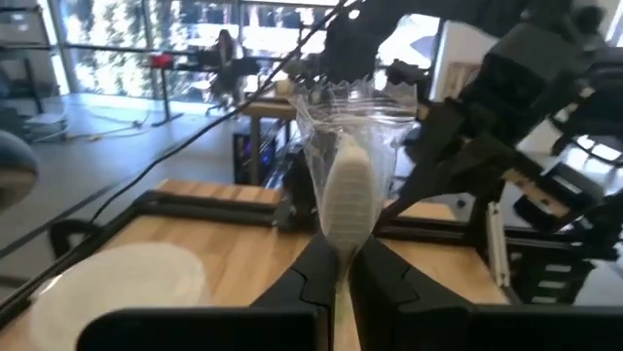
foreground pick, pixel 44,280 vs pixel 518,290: pixel 44,280
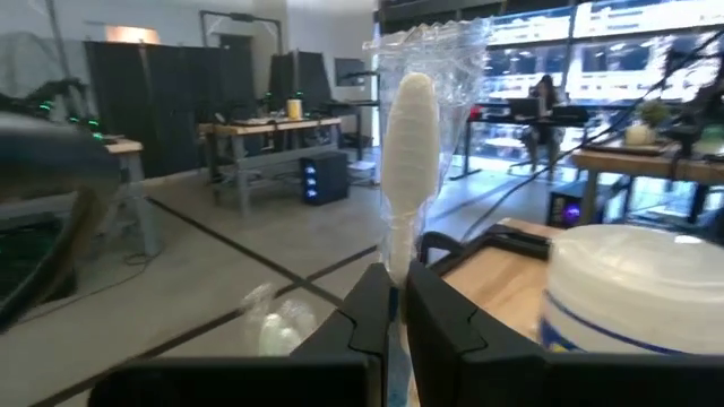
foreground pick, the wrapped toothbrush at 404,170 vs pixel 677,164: the wrapped toothbrush at 404,170
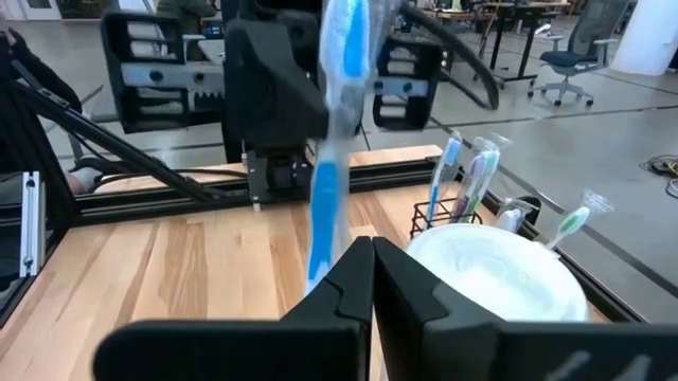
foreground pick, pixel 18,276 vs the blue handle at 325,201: the blue handle at 325,201
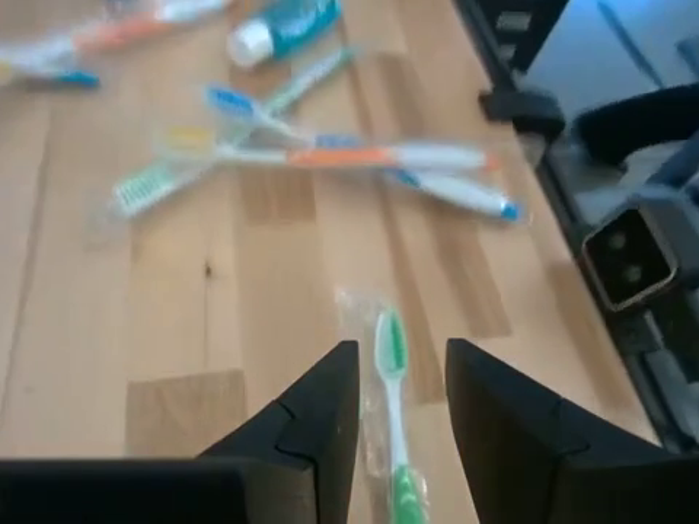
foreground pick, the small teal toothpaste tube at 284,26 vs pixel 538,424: pixel 538,424
